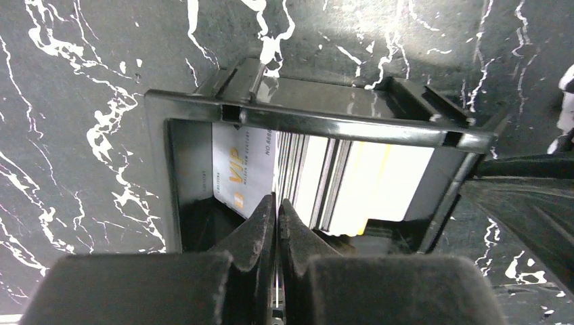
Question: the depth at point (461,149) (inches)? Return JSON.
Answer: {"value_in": 4.7}

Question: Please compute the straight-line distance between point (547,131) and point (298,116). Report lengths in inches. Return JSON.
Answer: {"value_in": 7.6}

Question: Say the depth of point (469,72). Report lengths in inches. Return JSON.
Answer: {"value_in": 7.0}

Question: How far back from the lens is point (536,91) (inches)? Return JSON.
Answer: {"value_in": 7.1}

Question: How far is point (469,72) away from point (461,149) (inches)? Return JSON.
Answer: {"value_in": 3.5}

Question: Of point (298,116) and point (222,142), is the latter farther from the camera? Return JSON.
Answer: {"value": true}

